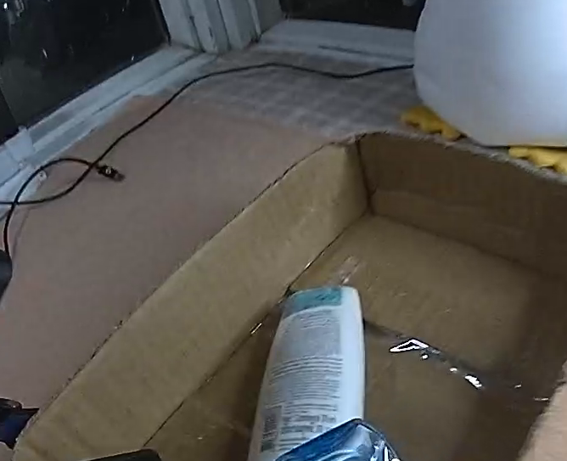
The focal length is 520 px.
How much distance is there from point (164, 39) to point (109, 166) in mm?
281

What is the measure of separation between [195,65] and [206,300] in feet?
1.614

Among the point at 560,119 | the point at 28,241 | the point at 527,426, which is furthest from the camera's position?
the point at 28,241

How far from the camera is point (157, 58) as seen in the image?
0.675m

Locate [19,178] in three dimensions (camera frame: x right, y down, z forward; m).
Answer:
(-0.274, -0.067, 0.500)

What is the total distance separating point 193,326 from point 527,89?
262 mm

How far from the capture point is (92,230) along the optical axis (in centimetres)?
41.7

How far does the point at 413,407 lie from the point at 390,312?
0.188 ft

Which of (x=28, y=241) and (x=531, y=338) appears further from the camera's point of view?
(x=28, y=241)

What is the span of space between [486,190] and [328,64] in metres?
0.348

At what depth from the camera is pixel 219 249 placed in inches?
10.16

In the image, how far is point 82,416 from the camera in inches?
8.35

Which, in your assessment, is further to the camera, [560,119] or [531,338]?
[560,119]

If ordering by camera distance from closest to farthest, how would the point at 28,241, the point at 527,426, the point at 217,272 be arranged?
the point at 527,426
the point at 217,272
the point at 28,241

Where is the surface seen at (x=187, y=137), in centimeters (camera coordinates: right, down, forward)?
(-9.4, -9.3, 50.2)

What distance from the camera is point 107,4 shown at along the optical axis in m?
0.613

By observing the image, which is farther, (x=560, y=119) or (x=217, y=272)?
(x=560, y=119)

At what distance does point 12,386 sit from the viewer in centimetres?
30.4

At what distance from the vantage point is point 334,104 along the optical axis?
48.8 centimetres

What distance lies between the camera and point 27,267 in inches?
15.96

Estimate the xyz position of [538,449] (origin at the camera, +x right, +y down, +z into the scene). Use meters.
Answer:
(0.111, 0.092, 0.194)

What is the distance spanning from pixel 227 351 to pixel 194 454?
6.1 centimetres

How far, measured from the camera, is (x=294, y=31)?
25.45 inches
